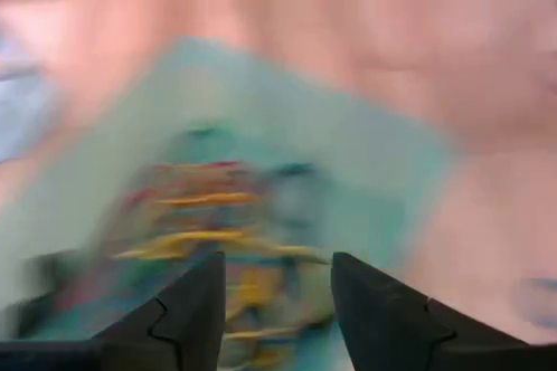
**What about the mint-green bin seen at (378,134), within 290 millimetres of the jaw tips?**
Yes

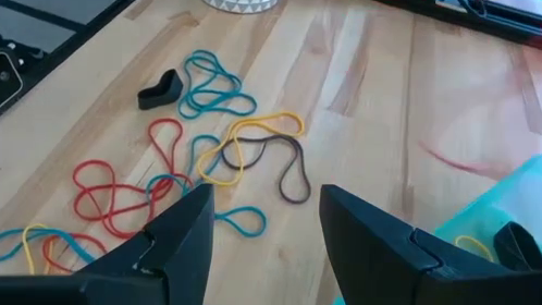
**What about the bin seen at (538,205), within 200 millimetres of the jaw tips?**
No

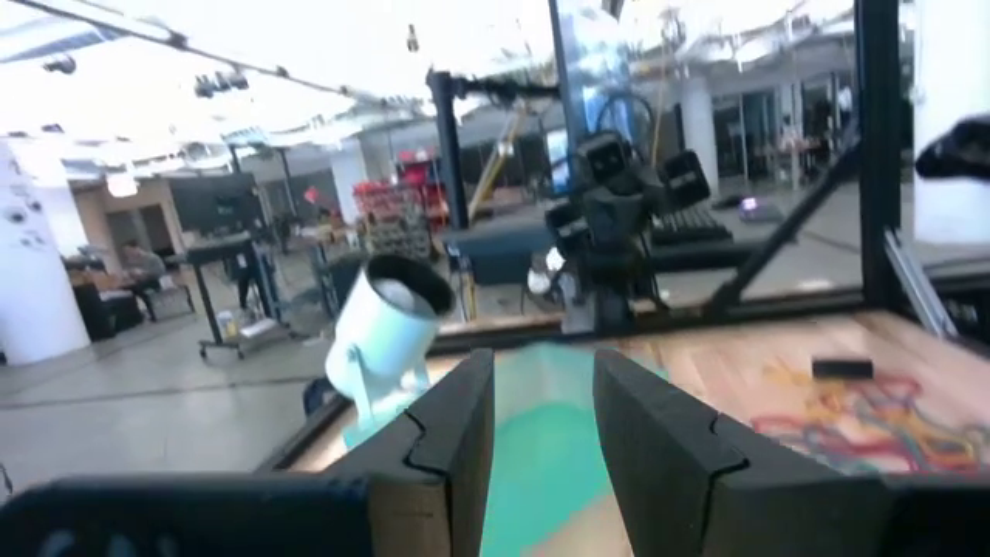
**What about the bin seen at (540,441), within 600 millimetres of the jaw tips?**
Yes

